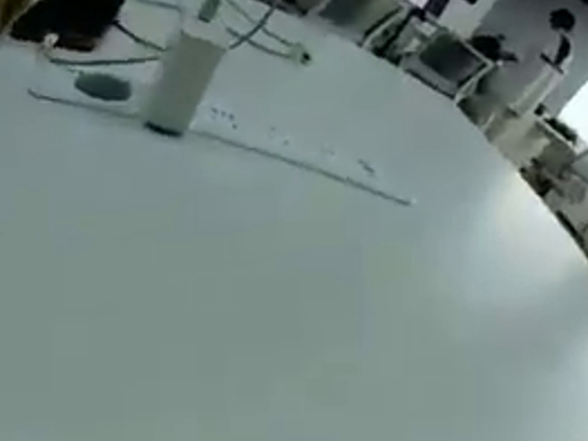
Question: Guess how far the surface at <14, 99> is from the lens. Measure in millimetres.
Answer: 244

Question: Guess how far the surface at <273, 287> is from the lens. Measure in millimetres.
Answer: 220

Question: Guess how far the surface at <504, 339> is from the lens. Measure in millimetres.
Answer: 297

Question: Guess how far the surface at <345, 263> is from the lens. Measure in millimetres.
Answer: 268

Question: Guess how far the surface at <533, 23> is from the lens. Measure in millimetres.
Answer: 5625

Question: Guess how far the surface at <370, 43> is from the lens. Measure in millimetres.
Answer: 2537

